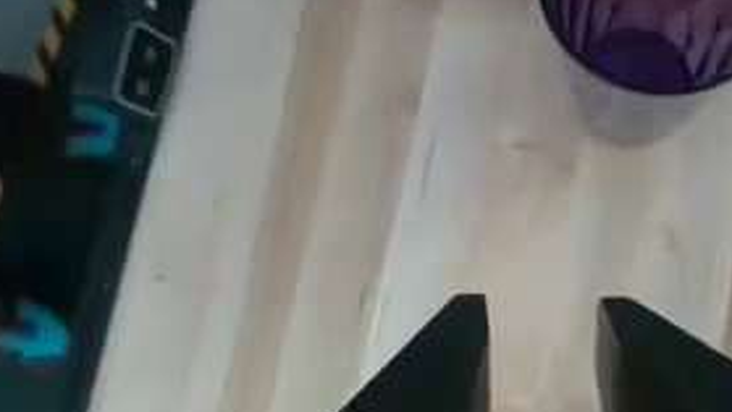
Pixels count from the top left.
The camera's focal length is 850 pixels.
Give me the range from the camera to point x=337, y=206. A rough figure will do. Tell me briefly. The z-distance from the camera to point x=337, y=206 is 0.47 m.
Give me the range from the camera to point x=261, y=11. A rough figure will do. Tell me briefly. The z-distance from the camera to point x=261, y=11 is 0.49 m.
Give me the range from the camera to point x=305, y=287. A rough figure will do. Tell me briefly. The z-distance from the camera to point x=305, y=287 is 0.47 m.
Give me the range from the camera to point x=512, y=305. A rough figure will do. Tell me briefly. The z-distance from the camera to point x=512, y=305 is 0.44 m.
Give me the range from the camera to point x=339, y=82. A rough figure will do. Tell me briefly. The z-distance from the camera to point x=339, y=82 is 0.48 m.
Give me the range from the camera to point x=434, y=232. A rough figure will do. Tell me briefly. The z-distance from the camera to point x=434, y=232 is 0.46 m.
